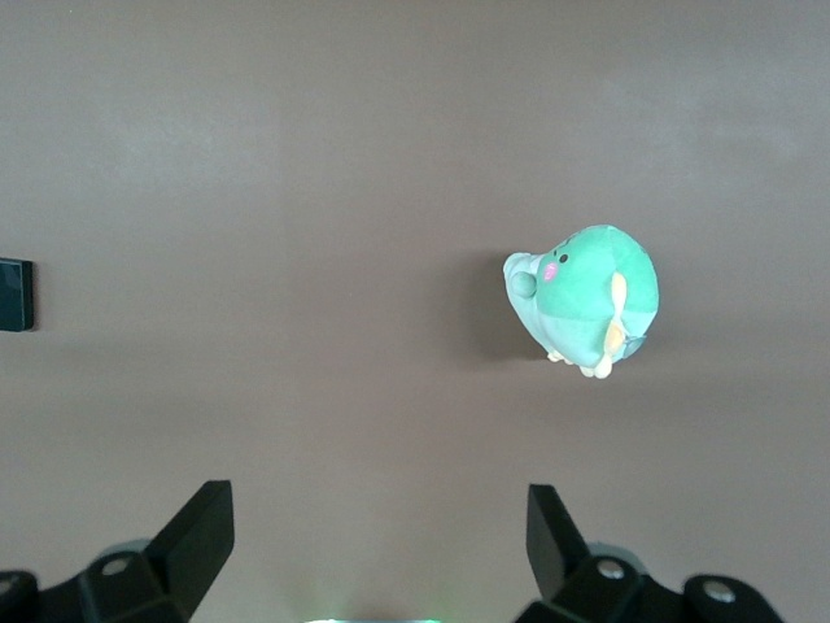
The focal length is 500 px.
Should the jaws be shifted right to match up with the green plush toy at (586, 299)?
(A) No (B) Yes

(B)

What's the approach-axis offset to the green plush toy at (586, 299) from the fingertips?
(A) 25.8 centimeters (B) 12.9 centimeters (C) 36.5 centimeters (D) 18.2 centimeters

(A)

